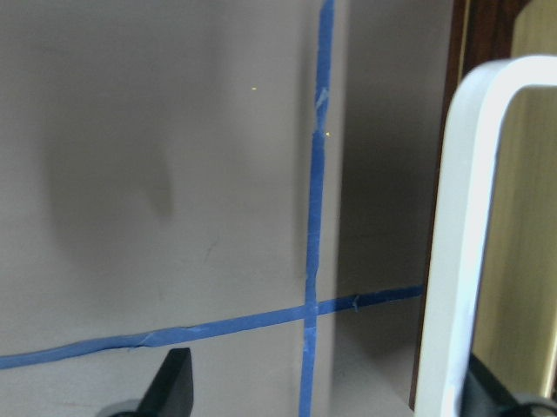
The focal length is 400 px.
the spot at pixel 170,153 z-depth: 8.7 inches.
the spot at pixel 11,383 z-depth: 8.4 inches.
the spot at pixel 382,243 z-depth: 11.7 inches.
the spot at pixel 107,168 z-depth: 8.3 inches.
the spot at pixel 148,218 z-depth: 8.8 inches.
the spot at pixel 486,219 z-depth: 5.1 inches.
